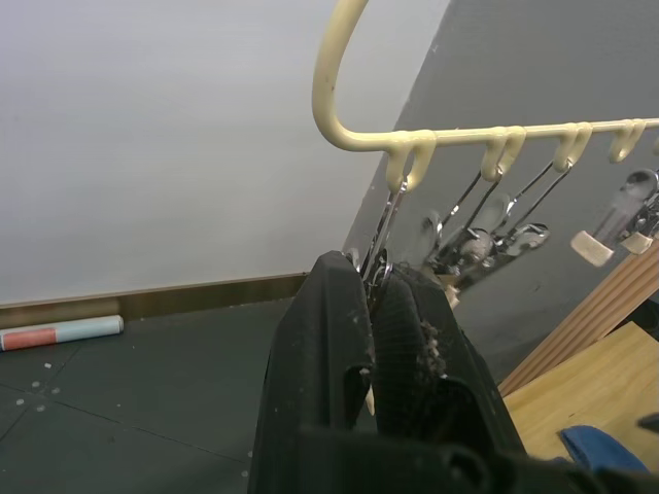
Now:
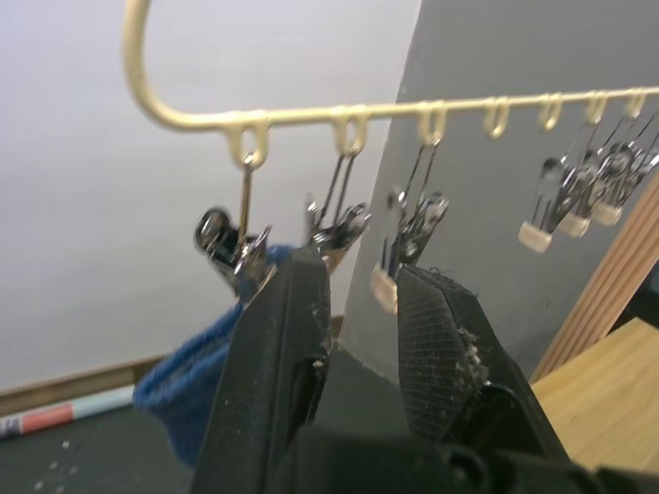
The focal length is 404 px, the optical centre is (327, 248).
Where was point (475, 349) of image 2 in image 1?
on the gripper
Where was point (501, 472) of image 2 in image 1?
on the gripper
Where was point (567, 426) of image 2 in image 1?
[564, 421]
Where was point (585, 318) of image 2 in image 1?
[583, 316]
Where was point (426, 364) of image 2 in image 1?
on the gripper
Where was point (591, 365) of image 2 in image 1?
[589, 365]
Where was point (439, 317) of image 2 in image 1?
on the gripper
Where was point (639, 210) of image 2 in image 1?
out of view
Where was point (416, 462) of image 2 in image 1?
on the gripper
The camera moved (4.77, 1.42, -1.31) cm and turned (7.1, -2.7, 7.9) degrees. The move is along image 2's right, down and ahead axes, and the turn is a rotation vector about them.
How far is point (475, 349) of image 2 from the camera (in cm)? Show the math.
Match in image 1: it moves with the camera, so can't triangulate
Depth by eye ≈ 6.8 cm
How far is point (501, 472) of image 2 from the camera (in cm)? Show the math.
Match in image 1: it moves with the camera, so can't triangulate
Depth by eye ≈ 5.0 cm
